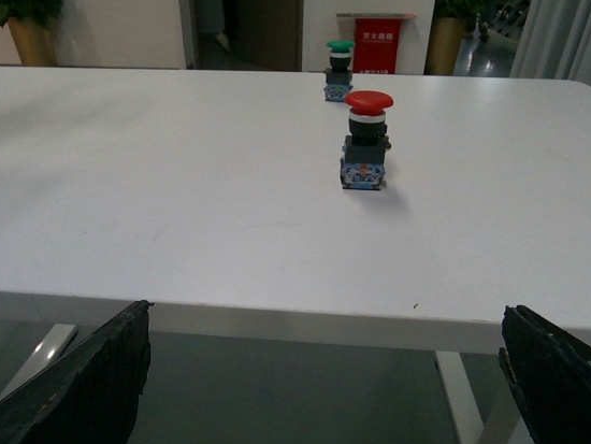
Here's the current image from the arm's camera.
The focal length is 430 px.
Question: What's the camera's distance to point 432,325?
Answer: Approx. 9.4 inches.

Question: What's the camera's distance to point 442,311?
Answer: Approx. 9.6 inches.

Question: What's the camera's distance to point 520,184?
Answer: Approx. 15.1 inches.

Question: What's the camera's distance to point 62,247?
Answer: Approx. 11.4 inches.

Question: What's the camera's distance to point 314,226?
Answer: Approx. 12.4 inches.

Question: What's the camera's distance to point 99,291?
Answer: Approx. 9.9 inches.

